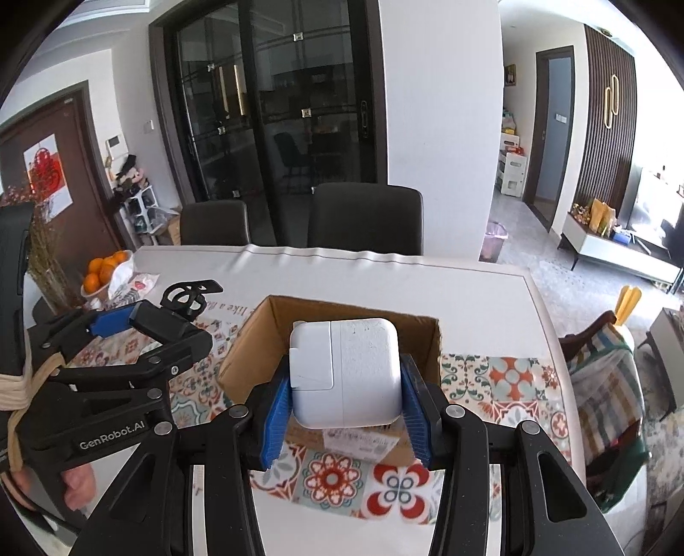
* **foreground pick, the spot at pixel <274, 467> vs the spot at pixel <285, 125>:** spot at pixel <274, 467>
* **farther from viewpoint the spot at pixel <417, 406> vs the spot at pixel <308, 187>:** spot at pixel <308, 187>
* **the spot at pixel <155, 173> depth estimate (centimetres):** 155.6
* **range to the spot at pixel <228, 430> (centimetres):** 6.5
* **spatial distance the spot at pixel <368, 255> to the spot at pixel <274, 467> (centimetres):** 53.6
